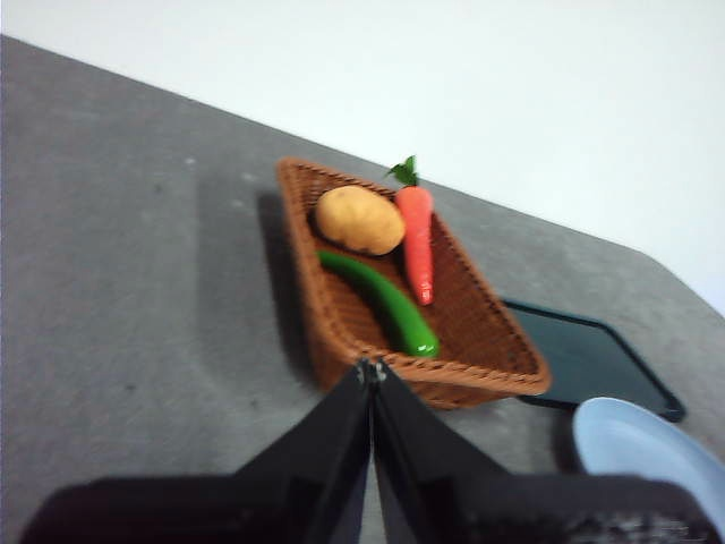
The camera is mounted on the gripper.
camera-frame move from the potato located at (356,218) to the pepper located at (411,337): 45 mm right, 101 mm down and 94 mm back
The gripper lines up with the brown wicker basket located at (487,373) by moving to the right.
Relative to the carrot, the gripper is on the left.
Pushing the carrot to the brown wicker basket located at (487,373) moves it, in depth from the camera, closer
